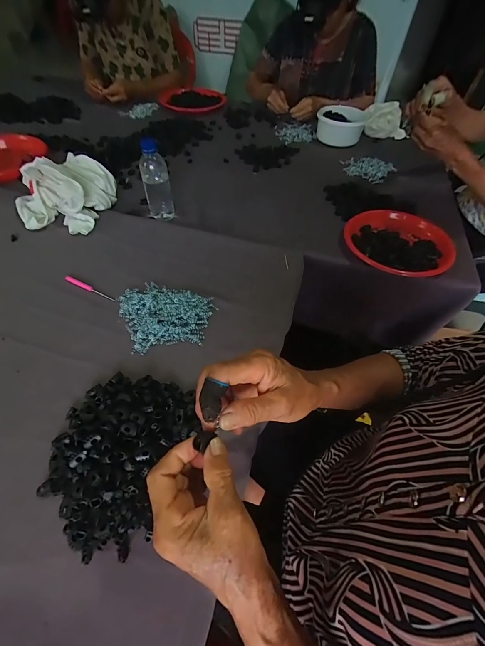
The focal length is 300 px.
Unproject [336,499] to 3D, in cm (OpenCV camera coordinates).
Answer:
(10.3, 19.4, 32.7)

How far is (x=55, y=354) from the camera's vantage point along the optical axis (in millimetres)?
480

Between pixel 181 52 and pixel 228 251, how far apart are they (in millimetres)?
1620

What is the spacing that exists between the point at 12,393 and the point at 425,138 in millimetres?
909

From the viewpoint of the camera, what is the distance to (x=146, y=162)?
650 millimetres

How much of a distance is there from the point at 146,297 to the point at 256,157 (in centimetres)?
71.1

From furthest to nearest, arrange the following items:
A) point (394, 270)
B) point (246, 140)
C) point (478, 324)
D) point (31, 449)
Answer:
1. point (246, 140)
2. point (478, 324)
3. point (394, 270)
4. point (31, 449)

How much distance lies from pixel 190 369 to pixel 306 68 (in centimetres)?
125.7

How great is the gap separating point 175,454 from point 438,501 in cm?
18.6

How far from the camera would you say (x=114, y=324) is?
520mm

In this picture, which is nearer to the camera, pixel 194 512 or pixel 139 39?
pixel 194 512

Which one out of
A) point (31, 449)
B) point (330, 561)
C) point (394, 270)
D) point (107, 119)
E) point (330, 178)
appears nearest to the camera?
point (330, 561)

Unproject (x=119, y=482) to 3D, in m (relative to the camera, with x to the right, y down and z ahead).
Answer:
(-0.145, 0.187, 0.350)

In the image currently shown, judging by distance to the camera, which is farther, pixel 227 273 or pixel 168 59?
pixel 168 59

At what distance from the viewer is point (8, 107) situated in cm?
120.9

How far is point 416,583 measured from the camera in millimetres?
180

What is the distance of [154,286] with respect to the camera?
0.574 meters

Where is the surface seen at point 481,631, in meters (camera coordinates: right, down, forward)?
(0.116, 0.150, 0.145)

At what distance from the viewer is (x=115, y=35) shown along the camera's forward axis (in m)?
1.369

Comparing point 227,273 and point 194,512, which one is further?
point 227,273

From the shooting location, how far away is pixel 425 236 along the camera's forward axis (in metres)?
0.672

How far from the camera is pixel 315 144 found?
104.7 centimetres

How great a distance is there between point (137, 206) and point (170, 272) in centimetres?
30.1
